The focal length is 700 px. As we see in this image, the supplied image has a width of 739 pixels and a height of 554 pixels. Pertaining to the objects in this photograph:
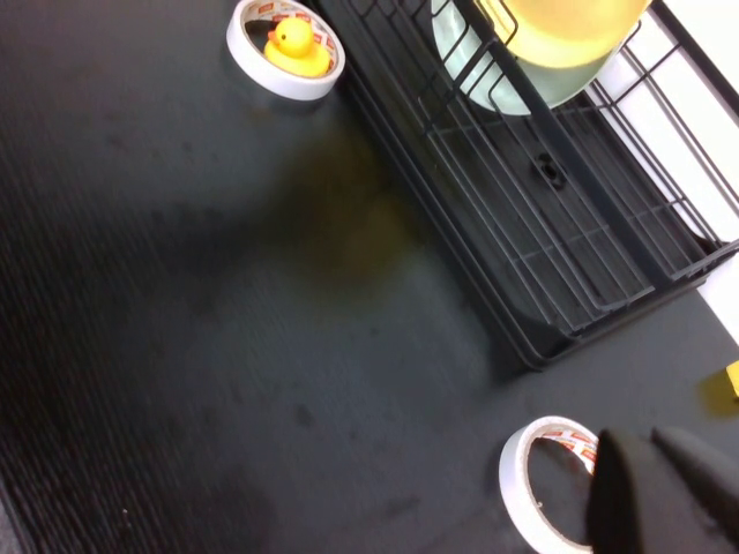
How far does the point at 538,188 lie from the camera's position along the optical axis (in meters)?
0.616

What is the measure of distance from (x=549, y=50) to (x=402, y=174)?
0.156 meters

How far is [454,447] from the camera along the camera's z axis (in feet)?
1.462

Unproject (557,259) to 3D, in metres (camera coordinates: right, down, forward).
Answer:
(0.156, -0.027, 0.577)

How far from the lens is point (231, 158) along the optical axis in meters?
0.477

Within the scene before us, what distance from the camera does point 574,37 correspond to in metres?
0.556

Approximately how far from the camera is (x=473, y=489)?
436mm

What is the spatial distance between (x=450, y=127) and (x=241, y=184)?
20.9 cm

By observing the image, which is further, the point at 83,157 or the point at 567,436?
the point at 567,436

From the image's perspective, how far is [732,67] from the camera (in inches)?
25.98

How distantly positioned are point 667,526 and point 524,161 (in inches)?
22.42

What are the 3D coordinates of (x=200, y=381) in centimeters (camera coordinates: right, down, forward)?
(-9.1, 4.9, 38.4)

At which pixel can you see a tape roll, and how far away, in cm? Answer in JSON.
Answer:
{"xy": [520, 486], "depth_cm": 43.5}

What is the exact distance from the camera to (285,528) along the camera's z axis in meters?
0.366

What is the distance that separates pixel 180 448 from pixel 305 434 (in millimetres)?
71

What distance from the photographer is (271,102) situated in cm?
52.6

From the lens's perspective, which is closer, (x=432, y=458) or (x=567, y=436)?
(x=432, y=458)

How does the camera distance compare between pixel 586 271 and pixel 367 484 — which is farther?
pixel 586 271
